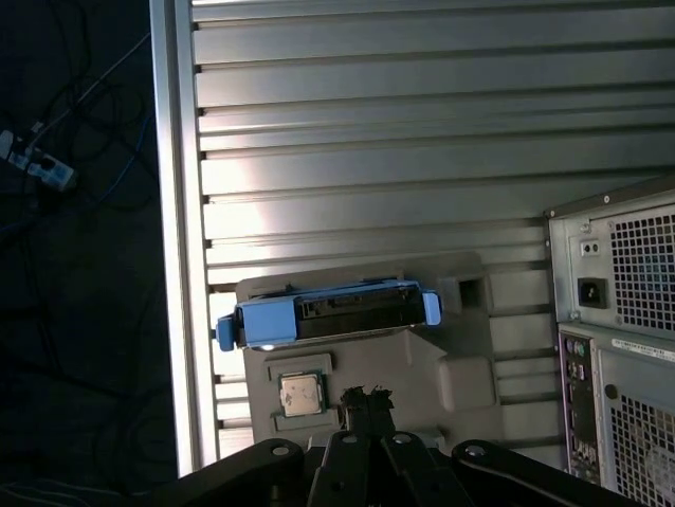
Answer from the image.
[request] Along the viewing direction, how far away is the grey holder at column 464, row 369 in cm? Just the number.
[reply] 22.7
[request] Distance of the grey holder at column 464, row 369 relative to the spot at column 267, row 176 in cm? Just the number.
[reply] 23.6
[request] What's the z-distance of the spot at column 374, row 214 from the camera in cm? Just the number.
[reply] 37.4
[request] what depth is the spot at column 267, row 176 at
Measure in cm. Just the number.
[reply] 37.2
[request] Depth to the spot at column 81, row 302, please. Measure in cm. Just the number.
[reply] 112.0
